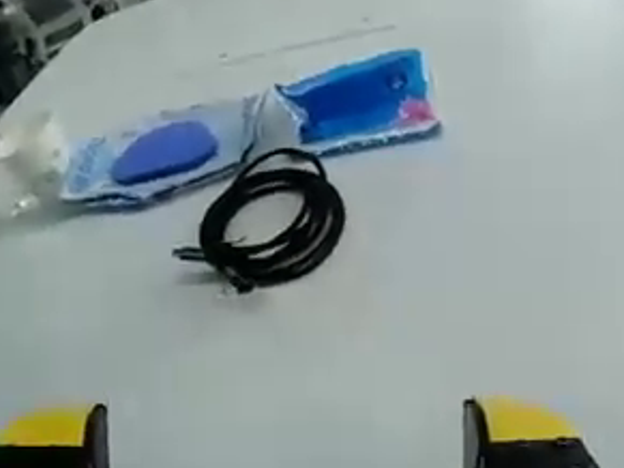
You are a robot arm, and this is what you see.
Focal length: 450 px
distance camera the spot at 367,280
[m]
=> 0.267 metres
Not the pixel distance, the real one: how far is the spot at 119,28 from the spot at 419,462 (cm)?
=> 102.1 centimetres
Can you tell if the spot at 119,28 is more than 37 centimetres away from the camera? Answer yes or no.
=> yes
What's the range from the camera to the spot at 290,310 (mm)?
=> 265 millimetres
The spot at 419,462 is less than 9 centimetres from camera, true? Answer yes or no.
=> no
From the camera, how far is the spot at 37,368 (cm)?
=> 27.3 centimetres
